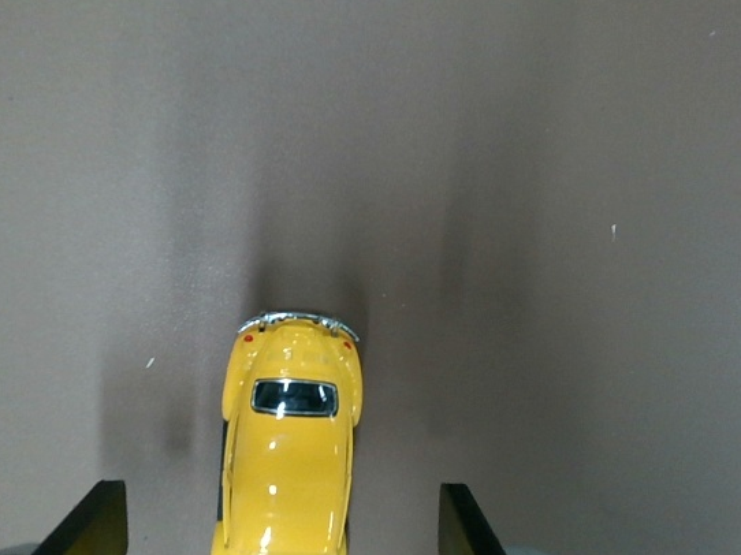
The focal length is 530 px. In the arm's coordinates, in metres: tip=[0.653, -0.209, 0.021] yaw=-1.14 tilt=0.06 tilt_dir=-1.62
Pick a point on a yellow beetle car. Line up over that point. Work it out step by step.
Yellow beetle car: at (286, 470)
Spot straight below the gripper: (285, 493)
Error right in the image ≈ 0.001 m
Error up in the image ≈ 0.014 m
Image right, in the arm's axes = (cos(yaw), sin(yaw)) = (cos(-1.14), sin(-1.14)) = (0.418, -0.909)
Image up, in the arm's axes = (-sin(yaw), cos(yaw)) = (0.909, 0.418)
Move = error right × image right + error up × image up = 0.001 × (0.418, -0.909) + 0.014 × (0.909, 0.418) = (0.013, 0.005) m
Target = tip + move = (0.653, -0.209) + (0.013, 0.005) = (0.666, -0.204) m
Length of the move = √(0.013² + 0.005²) = 0.014 m
Lined up before moving (within 0.02 m)? 0.014 < 0.02, so yes
